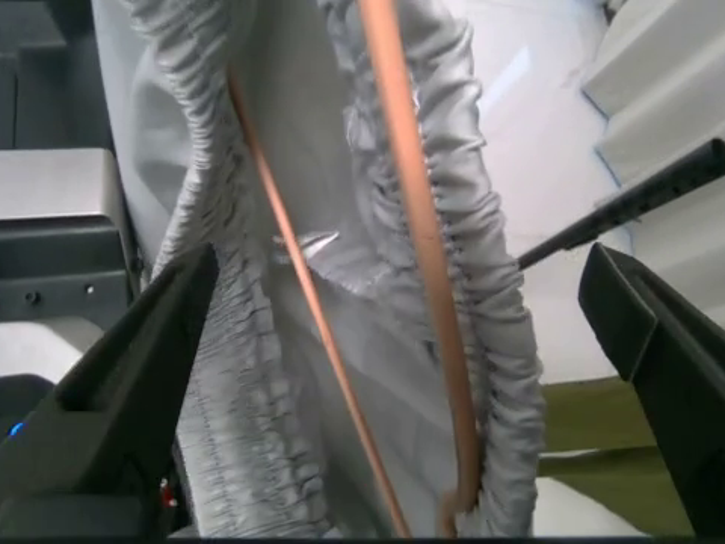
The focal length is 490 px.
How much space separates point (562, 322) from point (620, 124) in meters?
0.62

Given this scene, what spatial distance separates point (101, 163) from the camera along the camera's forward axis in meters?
0.33

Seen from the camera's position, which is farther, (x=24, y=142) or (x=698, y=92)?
(x=698, y=92)

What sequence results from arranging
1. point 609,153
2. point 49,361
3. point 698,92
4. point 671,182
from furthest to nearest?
point 609,153 > point 698,92 > point 671,182 > point 49,361

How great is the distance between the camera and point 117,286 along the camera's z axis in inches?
13.10

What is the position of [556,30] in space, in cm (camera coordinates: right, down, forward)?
(63.1, -78.4, 157.2)

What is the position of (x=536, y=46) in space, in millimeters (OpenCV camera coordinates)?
(553, -716, 1534)

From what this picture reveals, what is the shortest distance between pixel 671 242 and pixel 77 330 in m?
1.40

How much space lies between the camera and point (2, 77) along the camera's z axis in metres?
0.34

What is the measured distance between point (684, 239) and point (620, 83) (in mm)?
509

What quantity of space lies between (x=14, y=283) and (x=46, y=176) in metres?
0.07

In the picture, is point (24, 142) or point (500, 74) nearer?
point (24, 142)

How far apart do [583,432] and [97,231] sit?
46.9 cm

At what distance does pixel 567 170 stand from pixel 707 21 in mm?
471

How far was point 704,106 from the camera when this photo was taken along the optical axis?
1179mm

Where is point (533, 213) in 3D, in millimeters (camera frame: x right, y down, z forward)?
(477, -162, 1355)

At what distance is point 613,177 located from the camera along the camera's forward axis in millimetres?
1452

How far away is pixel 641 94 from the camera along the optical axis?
1.39 metres

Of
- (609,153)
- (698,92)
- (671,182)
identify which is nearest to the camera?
(671,182)

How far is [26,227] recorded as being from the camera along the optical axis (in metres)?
0.31

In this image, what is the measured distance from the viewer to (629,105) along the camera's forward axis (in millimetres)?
1427

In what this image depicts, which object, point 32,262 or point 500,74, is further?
point 500,74

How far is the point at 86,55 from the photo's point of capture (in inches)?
14.01
